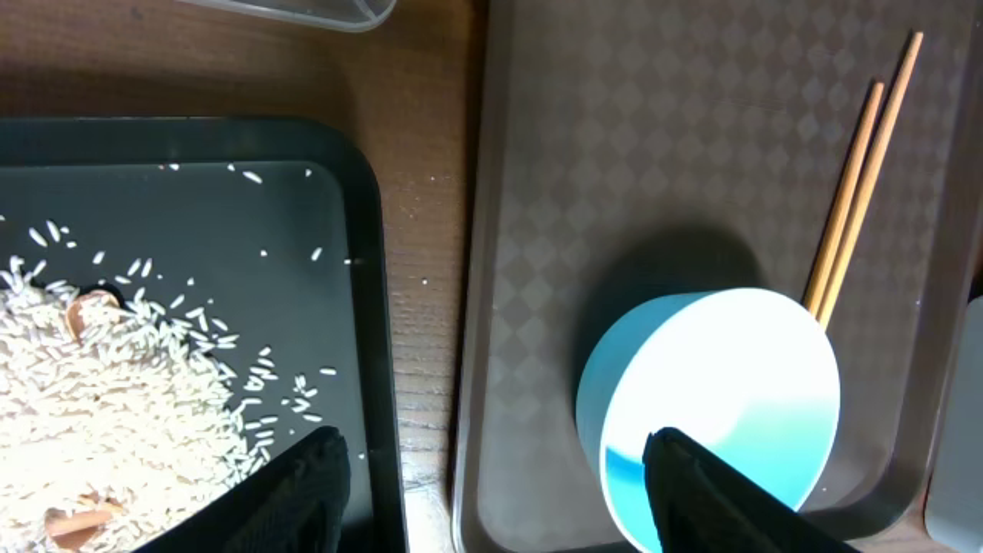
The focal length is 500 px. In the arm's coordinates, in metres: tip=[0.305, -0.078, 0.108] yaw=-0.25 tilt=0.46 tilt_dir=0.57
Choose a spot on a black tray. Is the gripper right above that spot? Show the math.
Black tray: pixel (192, 217)
Going straight down, the gripper lands at: (401, 325)
Error right in the image: about -0.073 m
Error up in the image: about 0.043 m
Image right, in the arm's axes = (cos(yaw), sin(yaw)) = (cos(-0.25), sin(-0.25)) = (0.969, -0.247)
Image up, in the arm's axes = (-sin(yaw), cos(yaw)) = (0.247, 0.969)
Move = error right * image right + error up * image up = -0.073 * (0.969, -0.247) + 0.043 * (0.247, 0.969) = (-0.060, 0.060) m
New position = tip + move = (0.305, -0.078) + (-0.060, 0.060) = (0.245, -0.018) m
Length of the move = sqrt((-0.060)^2 + 0.060^2) = 0.085 m
Lined up (within 0.02 m)? 0.085 >= 0.02, so no
